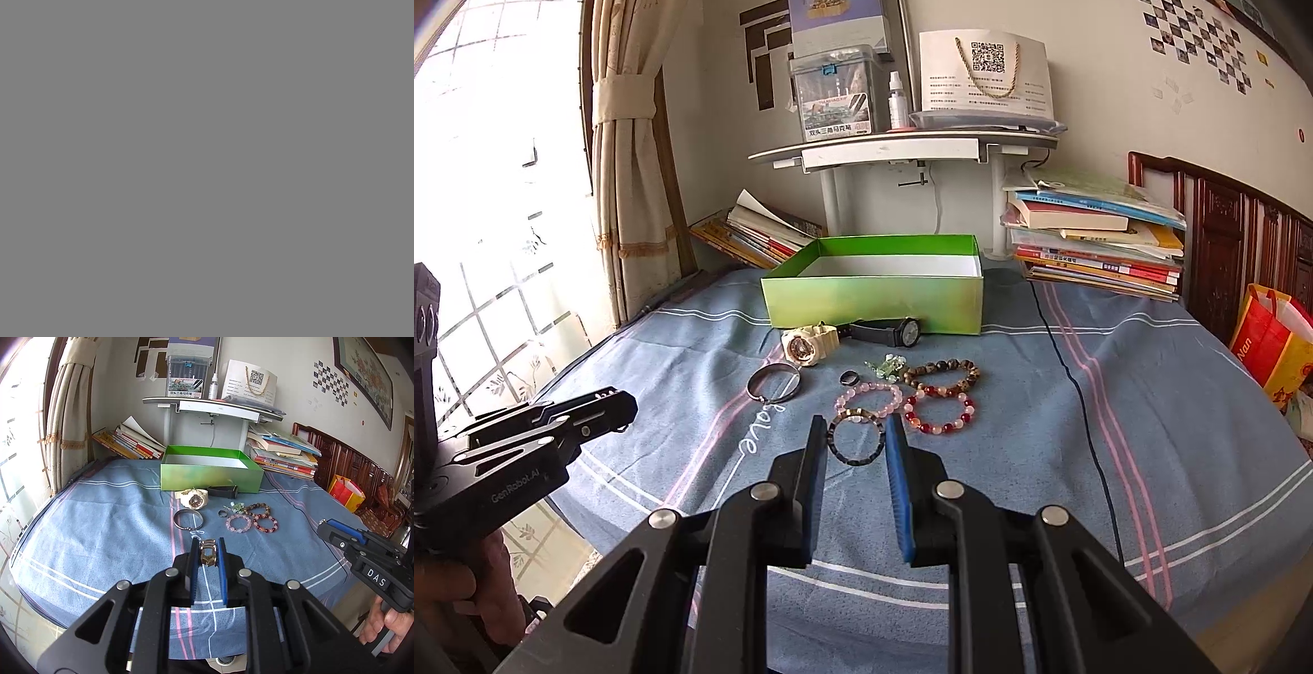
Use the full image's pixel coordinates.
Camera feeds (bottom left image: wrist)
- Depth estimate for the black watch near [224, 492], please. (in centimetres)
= 39.4
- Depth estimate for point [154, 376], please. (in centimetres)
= 51.5
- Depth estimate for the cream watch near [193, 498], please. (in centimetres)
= 33.7
